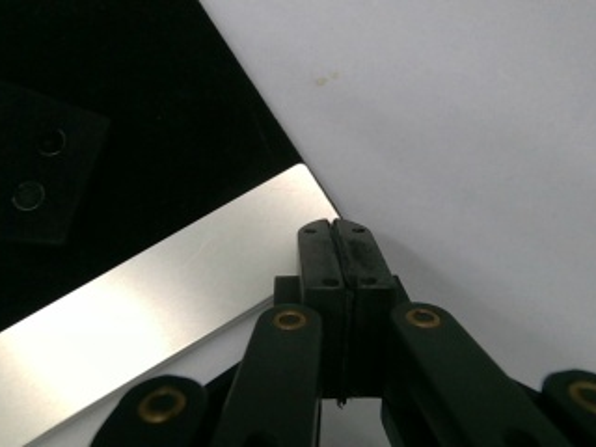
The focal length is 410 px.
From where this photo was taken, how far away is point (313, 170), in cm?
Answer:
Depth: 12.0 cm.
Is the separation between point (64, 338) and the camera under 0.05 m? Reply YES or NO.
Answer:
NO
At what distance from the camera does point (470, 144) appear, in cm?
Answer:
12.2 cm.
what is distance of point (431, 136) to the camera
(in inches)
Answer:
Somewhere near 4.8 in.
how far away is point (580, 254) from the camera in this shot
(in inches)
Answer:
Maybe 4.5 in.
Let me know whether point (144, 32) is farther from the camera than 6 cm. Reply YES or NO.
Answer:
YES
